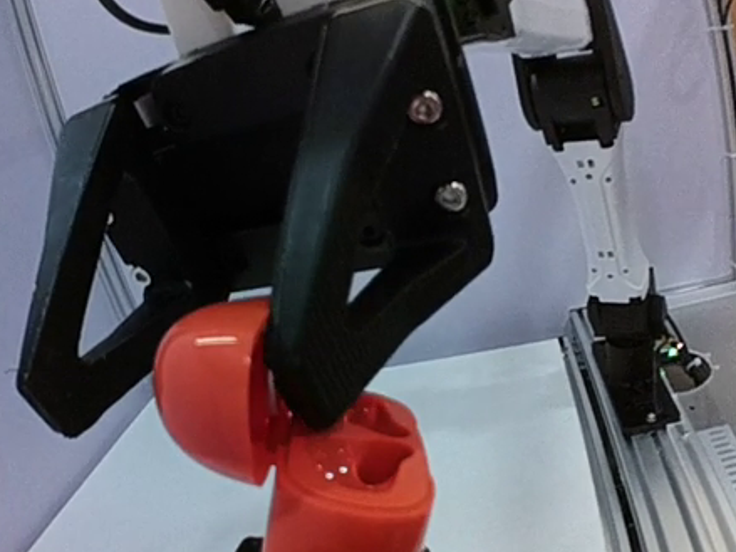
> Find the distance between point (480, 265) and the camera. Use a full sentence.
From the lens, point (480, 265) is about 5.1 inches away.
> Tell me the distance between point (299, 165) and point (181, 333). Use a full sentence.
The segment joining point (299, 165) and point (181, 333) has a length of 1.3 inches.
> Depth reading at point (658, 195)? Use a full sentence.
Point (658, 195) sits 29.9 inches from the camera.
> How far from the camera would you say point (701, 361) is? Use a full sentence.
In this image, the depth of point (701, 361) is roughly 24.9 inches.
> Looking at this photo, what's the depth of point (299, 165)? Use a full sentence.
Point (299, 165) sits 3.5 inches from the camera.
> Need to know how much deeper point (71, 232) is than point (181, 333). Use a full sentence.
Compared with point (181, 333), point (71, 232) is farther from the lens by 1.0 inches.
